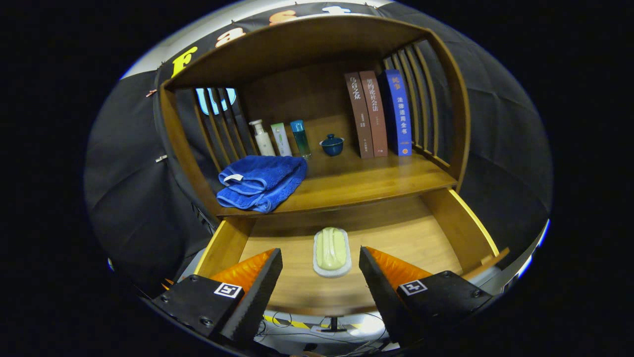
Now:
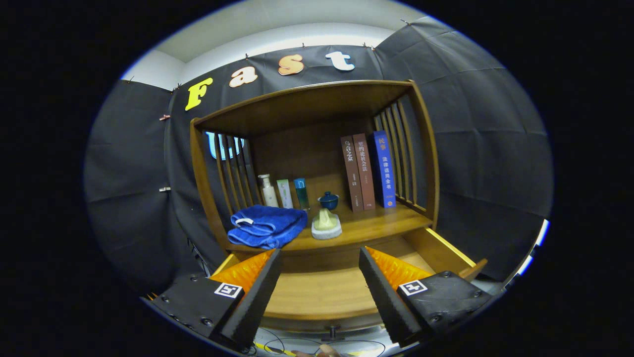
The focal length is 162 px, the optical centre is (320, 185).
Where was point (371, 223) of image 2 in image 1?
[382, 175]
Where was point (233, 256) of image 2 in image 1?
[225, 222]
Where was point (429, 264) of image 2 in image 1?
[446, 234]
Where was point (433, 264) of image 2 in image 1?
[451, 235]
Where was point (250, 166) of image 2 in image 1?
[241, 116]
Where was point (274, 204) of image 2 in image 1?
[269, 152]
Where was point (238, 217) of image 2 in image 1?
[226, 174]
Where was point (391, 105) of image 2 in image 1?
[405, 48]
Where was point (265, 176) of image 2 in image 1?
[257, 122]
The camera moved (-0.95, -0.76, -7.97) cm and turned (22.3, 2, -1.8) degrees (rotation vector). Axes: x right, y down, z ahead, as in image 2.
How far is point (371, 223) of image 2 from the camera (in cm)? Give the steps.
In image 1: (382, 175)
Lens distortion: too large to triangulate
Depth by eye ≈ 39.6 cm
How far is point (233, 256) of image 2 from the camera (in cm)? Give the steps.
In image 1: (225, 222)
Lens distortion: too large to triangulate
Depth by eye ≈ 33.3 cm
